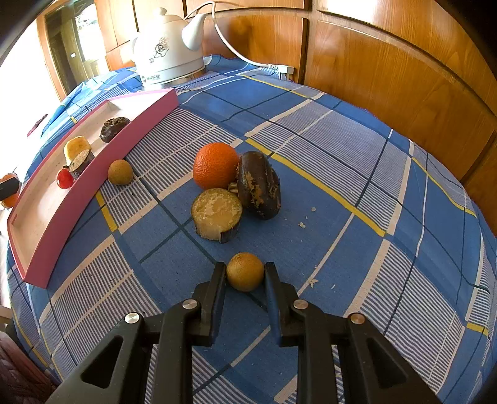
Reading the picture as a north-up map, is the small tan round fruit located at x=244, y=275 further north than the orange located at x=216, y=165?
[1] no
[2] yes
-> [1]
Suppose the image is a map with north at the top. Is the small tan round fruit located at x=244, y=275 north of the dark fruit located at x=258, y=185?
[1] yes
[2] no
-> [2]
